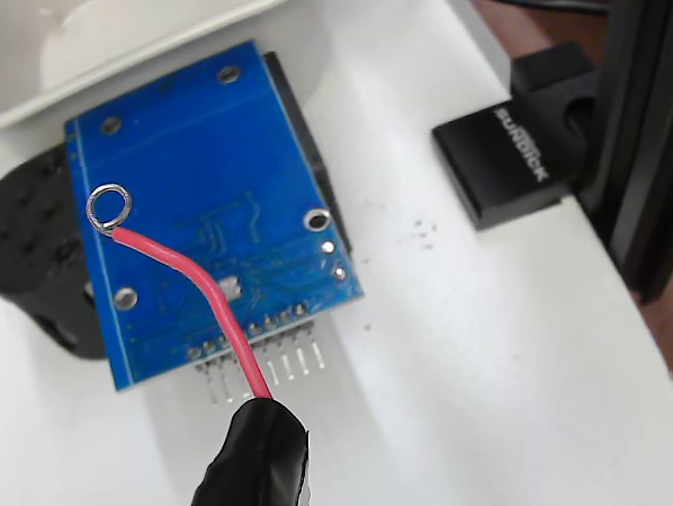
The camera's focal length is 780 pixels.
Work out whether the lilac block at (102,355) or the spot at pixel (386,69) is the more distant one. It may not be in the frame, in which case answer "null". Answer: null
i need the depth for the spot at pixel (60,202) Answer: 0.288 meters
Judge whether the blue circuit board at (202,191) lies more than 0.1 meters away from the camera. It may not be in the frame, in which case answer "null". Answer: yep
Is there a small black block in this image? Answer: yep
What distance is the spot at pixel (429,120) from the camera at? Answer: 0.353 meters
